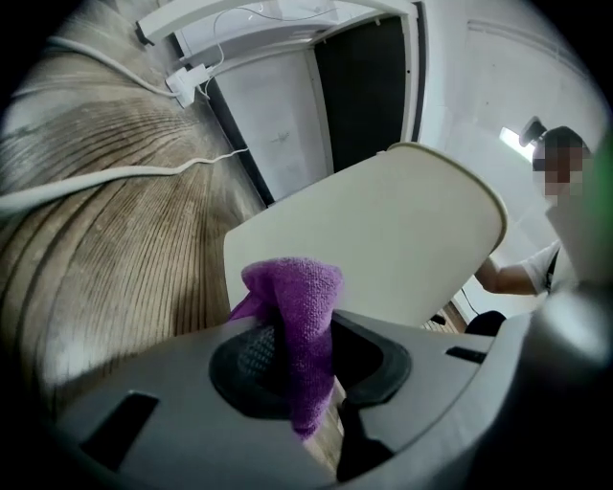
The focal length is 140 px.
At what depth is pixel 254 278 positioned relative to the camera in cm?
9.7

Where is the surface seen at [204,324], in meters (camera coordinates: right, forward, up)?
(-0.077, 0.086, -0.063)

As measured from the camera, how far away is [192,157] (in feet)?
0.617

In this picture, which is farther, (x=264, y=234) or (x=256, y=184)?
(x=256, y=184)

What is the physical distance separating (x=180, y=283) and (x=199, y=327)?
0.035 meters

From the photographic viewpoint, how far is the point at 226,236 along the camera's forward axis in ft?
0.631

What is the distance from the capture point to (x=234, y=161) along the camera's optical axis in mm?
638

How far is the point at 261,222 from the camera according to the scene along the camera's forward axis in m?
0.194

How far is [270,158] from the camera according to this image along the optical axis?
3.302 feet

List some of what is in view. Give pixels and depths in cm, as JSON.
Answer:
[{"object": "cloth", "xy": [293, 312], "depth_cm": 7.8}]

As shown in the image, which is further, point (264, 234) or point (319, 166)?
point (319, 166)

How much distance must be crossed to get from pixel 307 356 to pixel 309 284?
0.045 m

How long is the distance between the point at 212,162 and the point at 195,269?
0.964ft

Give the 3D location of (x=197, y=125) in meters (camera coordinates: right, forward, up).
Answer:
(-0.285, 0.263, 0.302)

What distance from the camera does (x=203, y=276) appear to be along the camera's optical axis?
0.115 m

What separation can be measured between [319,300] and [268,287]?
0.036 metres

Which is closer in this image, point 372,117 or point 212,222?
point 212,222

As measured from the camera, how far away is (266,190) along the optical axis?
1.194 m
